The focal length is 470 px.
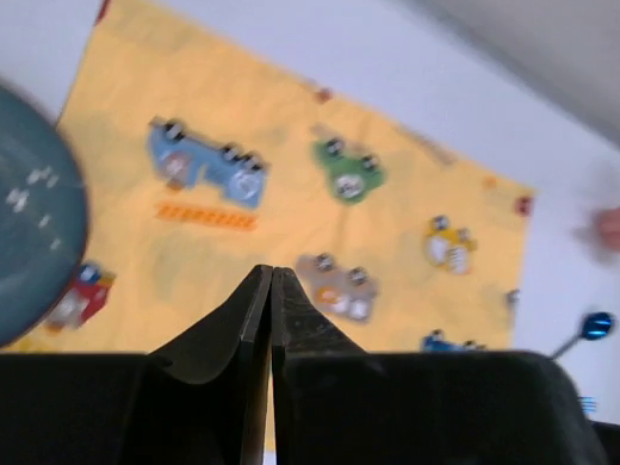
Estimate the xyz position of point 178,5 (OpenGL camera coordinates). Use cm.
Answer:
(-12.2, 21.0, -42.0)

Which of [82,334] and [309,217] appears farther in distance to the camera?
[309,217]

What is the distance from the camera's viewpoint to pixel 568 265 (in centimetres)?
67.9

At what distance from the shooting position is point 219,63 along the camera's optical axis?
436 millimetres

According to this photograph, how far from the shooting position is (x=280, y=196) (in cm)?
45.9

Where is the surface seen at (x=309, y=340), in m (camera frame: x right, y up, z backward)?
(0.000, -0.020, -0.086)

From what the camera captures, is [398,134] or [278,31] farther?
[398,134]

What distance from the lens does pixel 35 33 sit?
360mm

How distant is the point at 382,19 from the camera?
1.774 feet

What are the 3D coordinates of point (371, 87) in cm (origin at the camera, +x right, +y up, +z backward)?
(6.9, 16.3, -52.5)

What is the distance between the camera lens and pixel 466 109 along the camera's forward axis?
0.598 m

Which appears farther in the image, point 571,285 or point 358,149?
point 571,285

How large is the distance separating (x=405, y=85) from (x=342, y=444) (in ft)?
1.850

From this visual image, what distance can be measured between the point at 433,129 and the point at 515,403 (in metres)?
0.567

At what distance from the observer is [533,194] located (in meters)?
0.650

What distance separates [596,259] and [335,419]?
2.649 feet

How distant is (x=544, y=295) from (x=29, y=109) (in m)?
0.640

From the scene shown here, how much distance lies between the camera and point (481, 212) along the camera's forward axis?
0.596 meters

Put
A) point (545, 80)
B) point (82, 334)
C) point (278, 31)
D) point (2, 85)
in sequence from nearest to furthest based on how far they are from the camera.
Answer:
point (2, 85) < point (82, 334) < point (278, 31) < point (545, 80)

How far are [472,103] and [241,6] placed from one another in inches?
12.63

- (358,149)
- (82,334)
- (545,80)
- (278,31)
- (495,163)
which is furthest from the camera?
(545,80)

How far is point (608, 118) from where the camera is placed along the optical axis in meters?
0.747

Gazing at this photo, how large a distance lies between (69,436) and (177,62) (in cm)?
43.4
